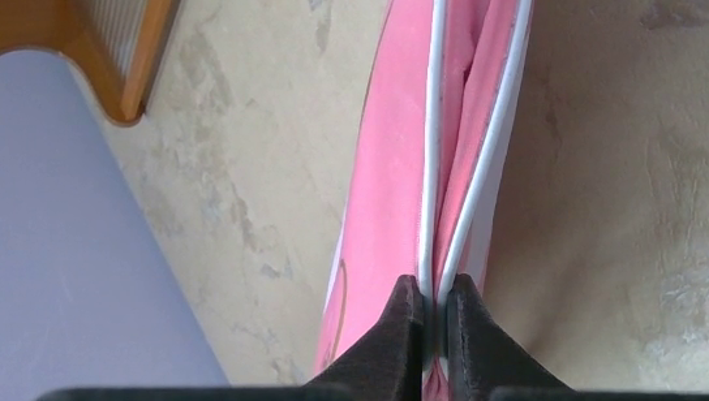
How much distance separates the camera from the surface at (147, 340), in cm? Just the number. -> 82.8
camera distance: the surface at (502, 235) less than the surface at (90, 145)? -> yes
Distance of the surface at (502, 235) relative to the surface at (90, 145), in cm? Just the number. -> 73.5
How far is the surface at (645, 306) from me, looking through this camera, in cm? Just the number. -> 26.8
